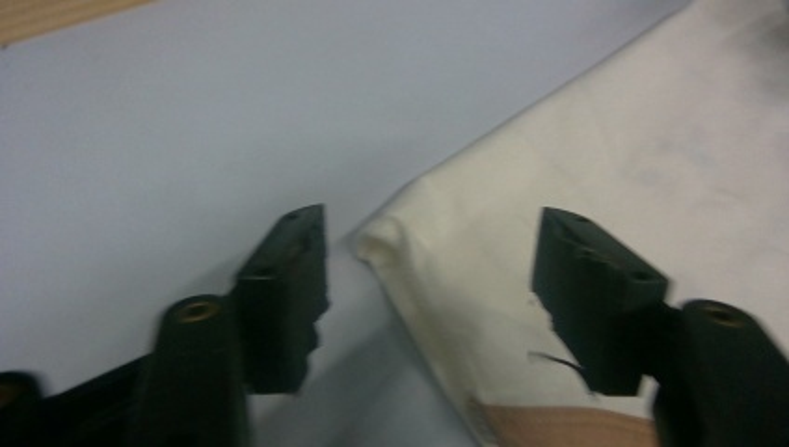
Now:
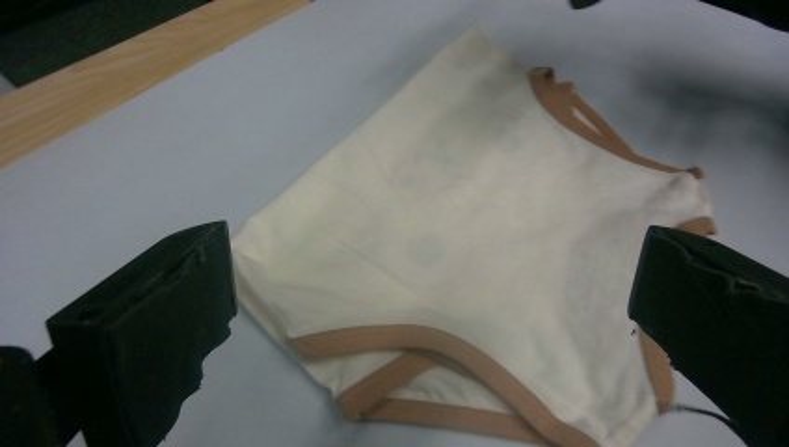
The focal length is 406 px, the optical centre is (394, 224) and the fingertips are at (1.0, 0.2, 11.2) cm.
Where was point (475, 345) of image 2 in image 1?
out of view
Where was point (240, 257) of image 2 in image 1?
[413, 241]
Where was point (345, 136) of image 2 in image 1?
[562, 89]
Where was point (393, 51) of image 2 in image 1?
out of view
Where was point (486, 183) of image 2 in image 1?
[765, 210]
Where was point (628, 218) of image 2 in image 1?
out of view
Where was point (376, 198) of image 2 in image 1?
[605, 192]
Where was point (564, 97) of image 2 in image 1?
out of view
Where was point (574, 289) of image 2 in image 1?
out of view
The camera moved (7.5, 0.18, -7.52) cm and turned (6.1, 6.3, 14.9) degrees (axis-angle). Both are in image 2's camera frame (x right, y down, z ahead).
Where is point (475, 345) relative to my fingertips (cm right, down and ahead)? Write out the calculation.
In image 1: out of view, so can't triangulate
Estimated depth: about 20.2 cm
Right of the camera = (x - centre x) * depth / focal length = (475 - 394) * 20.2 / 406 = 4.0 cm
Down from the camera = (y - centre y) * depth / focal length = (345 - 224) * 20.2 / 406 = 6.0 cm
Offset = (right, down, depth) - fingertips = (4.0, 6.0, 20.2) - (1.0, 0.2, 11.2) = (3.0, 5.8, 9.0) cm
Between the fingers? no
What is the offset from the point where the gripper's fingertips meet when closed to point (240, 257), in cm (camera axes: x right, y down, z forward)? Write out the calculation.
In image 1: (413, 241)
Lens distortion: small
Corrected for the turn = (413, 241) rotated by (-6.1, -6.3, -14.9) degrees = (378, 284)
Parallax in x = 378 - 240 = 138 px
Pixels from centre = 378 - 394 = -16 px
Depth = (focal length * move right - pixels from centre * move ahead) / parallax = (406 * 7.5 - (-16) * (-7.52)) / 138 = (3045 - 120.32) / 138 = 2924.68 / 138 = 21.2 cm
Right of the camera = (x - centre x) * depth / focal length = (240 - 394) * 21.2 / 406 = -8.0 cm
Down from the camera = (y - centre y) * depth / focal length = (257 - 224) * 21.2 / 406 = 1.7 cm
Offset = (right, down, depth) - fingertips = (-8.0, 1.7, 21.2) - (1.0, 0.2, 11.2) = (-9.0, 1.5, 10.0) cm
Between the fingers? no
